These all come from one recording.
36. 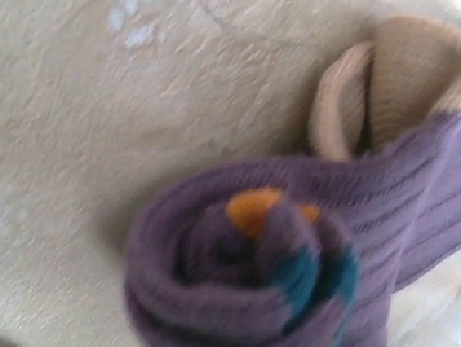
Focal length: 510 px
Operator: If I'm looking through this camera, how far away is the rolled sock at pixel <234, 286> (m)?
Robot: 0.077m
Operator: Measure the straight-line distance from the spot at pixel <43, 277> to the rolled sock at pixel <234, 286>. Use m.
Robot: 0.035m
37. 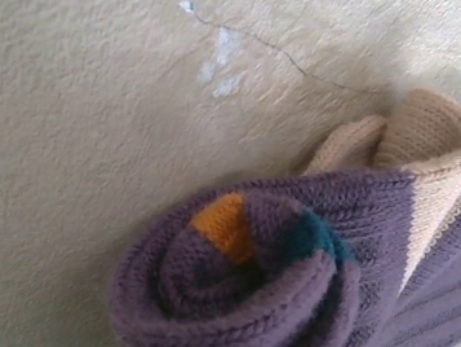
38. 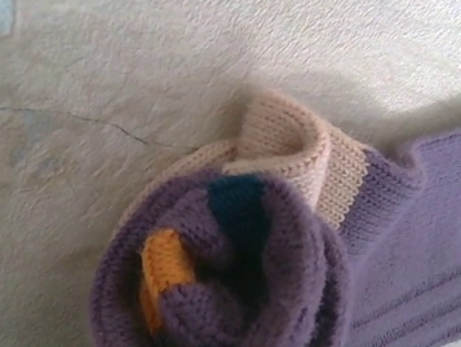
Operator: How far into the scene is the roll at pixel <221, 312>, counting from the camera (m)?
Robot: 0.073m
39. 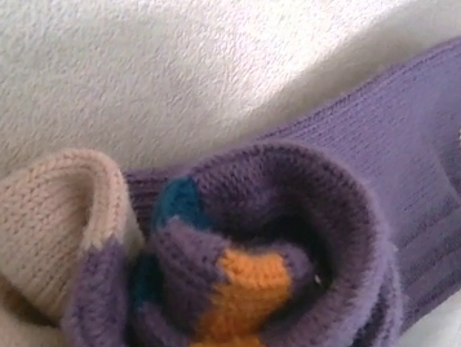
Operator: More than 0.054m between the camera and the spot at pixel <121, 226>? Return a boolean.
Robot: true
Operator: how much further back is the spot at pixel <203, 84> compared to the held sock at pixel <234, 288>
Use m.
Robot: 0.030m
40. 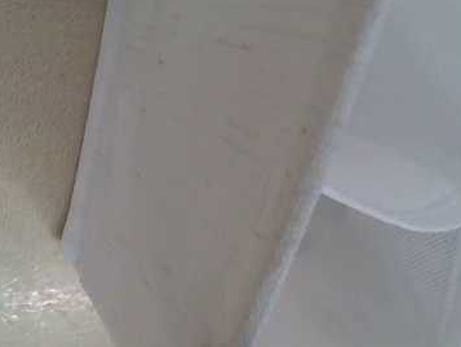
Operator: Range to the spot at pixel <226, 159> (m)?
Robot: 0.077m
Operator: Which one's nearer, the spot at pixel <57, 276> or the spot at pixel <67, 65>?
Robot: the spot at pixel <67, 65>
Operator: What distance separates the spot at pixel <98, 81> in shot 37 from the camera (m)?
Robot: 0.069m
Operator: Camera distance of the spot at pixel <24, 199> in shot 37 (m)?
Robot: 0.070m
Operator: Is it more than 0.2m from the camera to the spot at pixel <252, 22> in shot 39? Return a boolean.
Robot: false
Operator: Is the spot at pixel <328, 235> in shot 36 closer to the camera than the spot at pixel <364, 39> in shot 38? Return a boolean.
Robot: true
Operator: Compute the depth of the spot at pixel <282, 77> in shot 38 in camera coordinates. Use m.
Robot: 0.097m
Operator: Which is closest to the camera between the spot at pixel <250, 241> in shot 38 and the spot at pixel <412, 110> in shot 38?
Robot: the spot at pixel <250, 241> in shot 38
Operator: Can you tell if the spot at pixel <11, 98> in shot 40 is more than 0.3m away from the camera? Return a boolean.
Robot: false
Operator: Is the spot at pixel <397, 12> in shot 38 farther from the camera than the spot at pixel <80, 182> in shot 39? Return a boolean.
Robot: true
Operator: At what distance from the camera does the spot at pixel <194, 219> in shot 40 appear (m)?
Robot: 0.084m
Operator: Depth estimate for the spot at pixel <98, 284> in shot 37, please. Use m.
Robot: 0.085m
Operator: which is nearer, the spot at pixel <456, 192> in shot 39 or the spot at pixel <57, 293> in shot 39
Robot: the spot at pixel <57, 293> in shot 39
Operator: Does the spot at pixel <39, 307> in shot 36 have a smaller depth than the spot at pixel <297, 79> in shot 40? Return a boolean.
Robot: false
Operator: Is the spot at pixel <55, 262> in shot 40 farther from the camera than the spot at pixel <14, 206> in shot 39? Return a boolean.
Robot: true
